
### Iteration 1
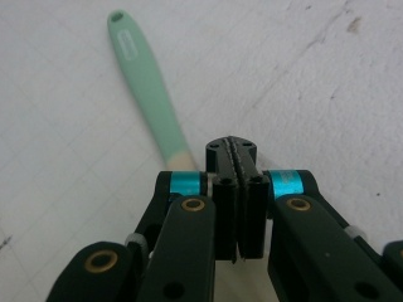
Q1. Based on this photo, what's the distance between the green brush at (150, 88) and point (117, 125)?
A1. about 2.5 cm

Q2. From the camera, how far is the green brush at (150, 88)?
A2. about 13.8 cm

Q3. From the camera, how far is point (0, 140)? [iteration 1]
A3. about 15.0 cm


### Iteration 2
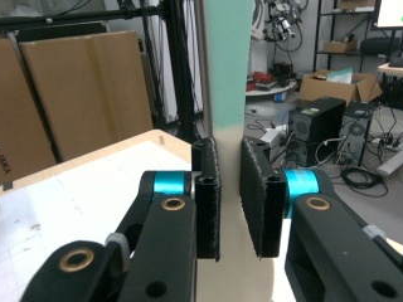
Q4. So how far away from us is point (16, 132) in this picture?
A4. about 176.4 cm

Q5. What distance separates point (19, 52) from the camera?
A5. about 170.4 cm

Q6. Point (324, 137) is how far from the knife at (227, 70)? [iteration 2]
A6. about 180.6 cm

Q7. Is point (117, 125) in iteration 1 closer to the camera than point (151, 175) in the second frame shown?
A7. no

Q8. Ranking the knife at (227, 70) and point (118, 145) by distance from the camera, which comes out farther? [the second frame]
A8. point (118, 145)

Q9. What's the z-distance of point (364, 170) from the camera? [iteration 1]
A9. about 10.4 cm

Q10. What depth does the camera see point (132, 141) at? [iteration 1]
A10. about 13.1 cm

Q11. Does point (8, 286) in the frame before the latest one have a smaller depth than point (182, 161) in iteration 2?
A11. yes

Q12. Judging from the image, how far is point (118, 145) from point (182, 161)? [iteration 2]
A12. about 26.0 cm

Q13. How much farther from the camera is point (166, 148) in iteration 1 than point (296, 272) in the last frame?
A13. 5.1 cm

